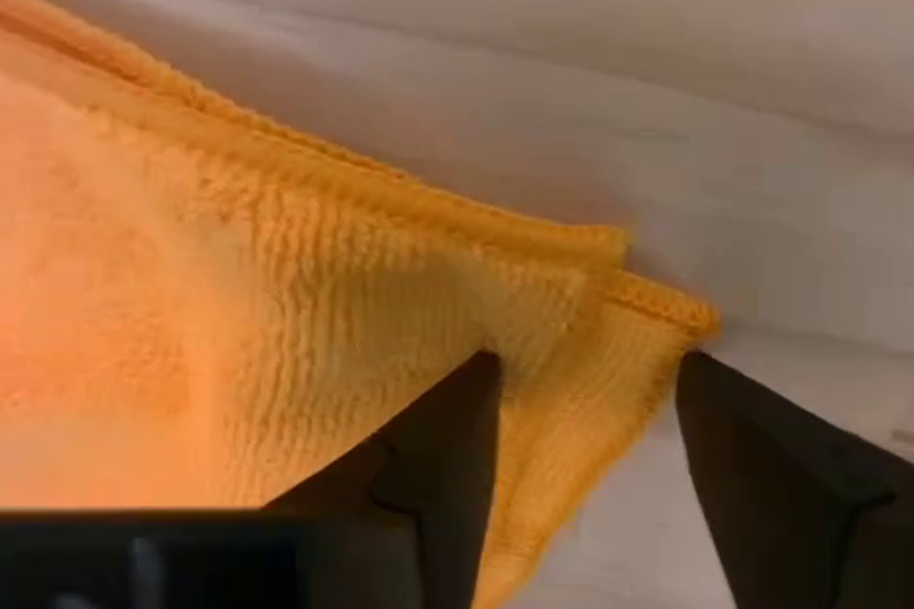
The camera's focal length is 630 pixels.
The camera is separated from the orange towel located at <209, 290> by 0.105 m.
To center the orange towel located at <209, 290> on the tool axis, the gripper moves 0.066 m to the left and 0.015 m up.
